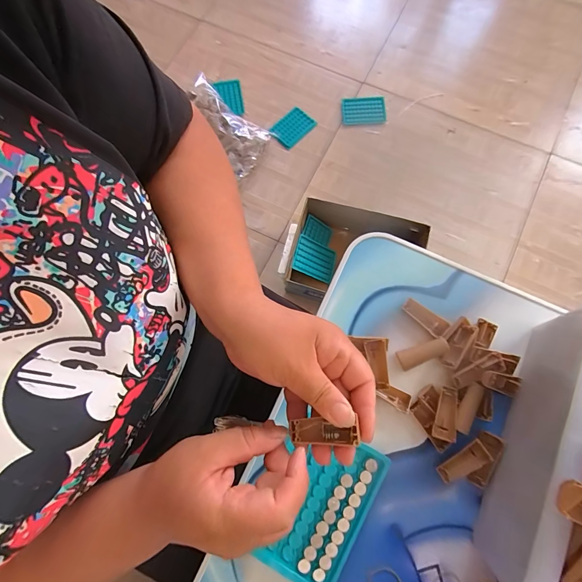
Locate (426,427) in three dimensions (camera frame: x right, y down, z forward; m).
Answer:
(0.133, 0.135, 0.326)

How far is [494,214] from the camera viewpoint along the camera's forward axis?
97.4 cm

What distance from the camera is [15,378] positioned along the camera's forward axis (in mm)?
189

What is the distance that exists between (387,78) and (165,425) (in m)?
1.188

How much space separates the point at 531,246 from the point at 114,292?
1.091 metres

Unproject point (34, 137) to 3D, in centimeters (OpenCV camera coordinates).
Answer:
(-12.7, -7.6, 16.4)

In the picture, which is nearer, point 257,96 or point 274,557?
point 274,557

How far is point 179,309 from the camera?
0.879ft

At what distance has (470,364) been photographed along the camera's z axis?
333 mm

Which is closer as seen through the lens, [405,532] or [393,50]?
[405,532]

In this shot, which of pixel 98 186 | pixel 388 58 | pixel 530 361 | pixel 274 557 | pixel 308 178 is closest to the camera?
pixel 98 186

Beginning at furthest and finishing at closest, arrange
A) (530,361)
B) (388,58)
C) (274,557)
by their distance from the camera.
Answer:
1. (388,58)
2. (530,361)
3. (274,557)

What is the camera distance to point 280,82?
105.7 centimetres

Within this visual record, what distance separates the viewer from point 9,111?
15.3 centimetres

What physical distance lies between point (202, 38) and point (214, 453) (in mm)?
1311

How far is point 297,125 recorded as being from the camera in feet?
3.369

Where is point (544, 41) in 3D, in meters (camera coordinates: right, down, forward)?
(0.845, -0.832, 1.106)

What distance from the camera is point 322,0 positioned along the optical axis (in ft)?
3.692

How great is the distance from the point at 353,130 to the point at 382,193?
0.738 ft

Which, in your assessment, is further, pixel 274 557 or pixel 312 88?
pixel 312 88

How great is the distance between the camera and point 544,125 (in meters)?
1.049

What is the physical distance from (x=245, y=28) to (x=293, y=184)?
0.578 m

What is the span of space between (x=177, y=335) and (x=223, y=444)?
0.313 ft
